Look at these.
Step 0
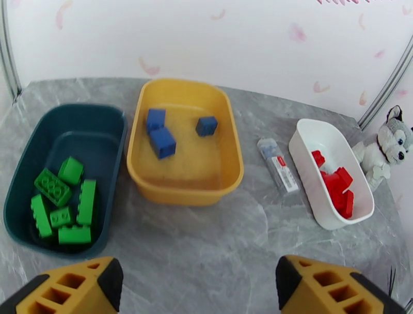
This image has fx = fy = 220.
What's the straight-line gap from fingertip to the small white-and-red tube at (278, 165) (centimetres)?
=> 33.7
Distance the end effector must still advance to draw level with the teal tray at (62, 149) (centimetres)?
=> 24.2
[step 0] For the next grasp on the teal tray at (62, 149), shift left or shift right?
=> left
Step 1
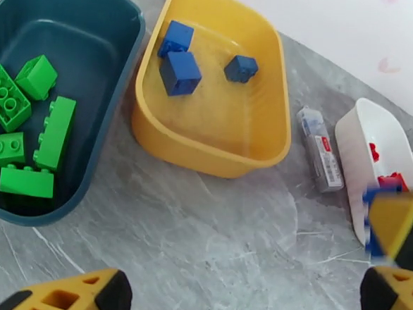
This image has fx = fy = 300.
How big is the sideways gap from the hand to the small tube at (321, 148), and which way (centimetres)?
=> 10.2 to the right
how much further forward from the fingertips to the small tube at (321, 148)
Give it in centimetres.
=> 29.7
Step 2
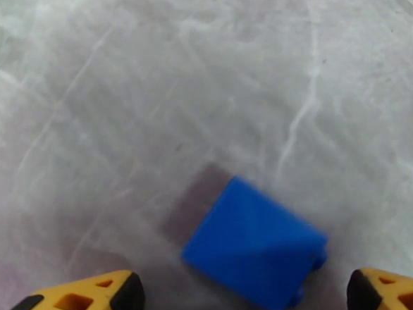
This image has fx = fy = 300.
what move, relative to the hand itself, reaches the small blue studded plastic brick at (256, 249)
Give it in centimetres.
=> 0.0 to the right, 1.4 up, 0.5 forward
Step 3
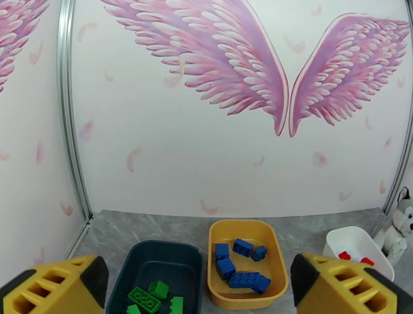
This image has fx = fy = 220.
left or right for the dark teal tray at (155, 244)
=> left
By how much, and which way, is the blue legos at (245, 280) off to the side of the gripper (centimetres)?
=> 9.1 to the right
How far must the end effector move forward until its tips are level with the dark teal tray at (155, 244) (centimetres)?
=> 26.5
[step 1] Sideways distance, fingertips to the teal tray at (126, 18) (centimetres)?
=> 13.0 to the left
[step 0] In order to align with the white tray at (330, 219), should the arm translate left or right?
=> right
